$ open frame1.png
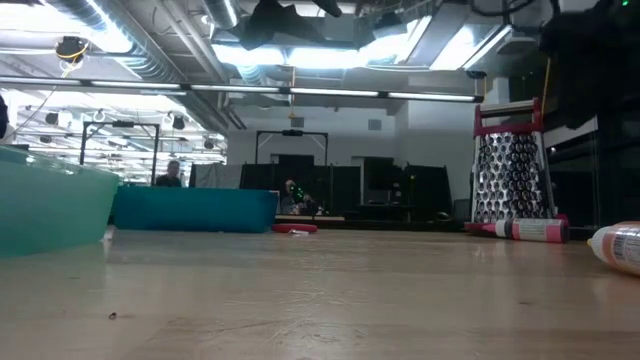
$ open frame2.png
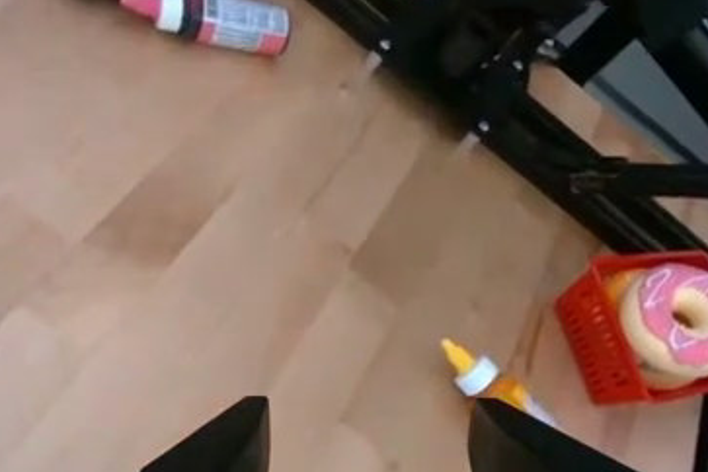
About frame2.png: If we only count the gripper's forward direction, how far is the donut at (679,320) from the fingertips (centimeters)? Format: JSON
{"estimate_cm": 32.3}
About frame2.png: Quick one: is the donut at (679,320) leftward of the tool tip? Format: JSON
{"estimate": false}
